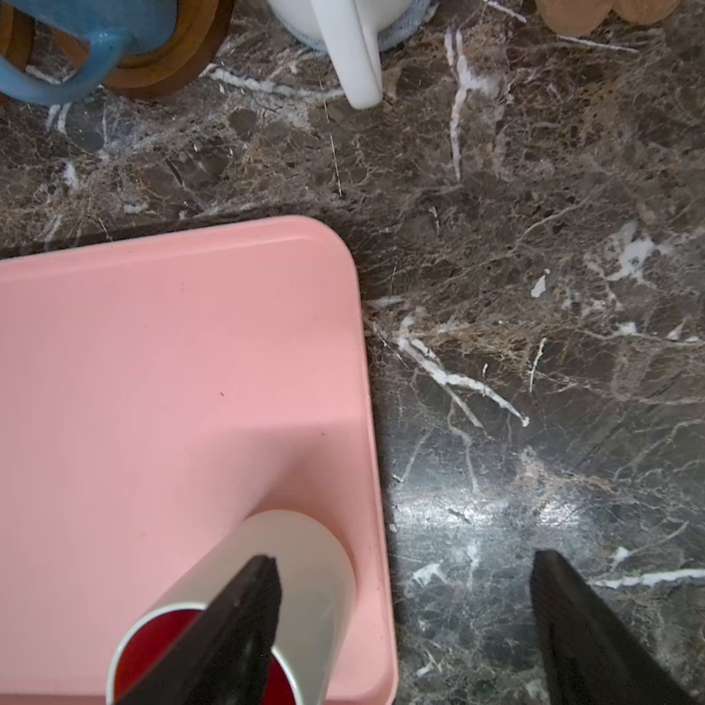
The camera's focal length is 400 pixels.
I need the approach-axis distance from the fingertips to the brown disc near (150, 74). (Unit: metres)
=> 0.196 metres
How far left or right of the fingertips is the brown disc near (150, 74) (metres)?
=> left: 0.138 metres
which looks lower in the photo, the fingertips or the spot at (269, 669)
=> the spot at (269, 669)
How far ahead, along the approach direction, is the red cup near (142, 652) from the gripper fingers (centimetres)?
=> 3.3 centimetres
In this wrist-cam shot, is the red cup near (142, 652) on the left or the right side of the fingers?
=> left
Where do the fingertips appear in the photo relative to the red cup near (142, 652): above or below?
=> above
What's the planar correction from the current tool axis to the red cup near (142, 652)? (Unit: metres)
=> left: 0.108 metres / down: 0.090 metres
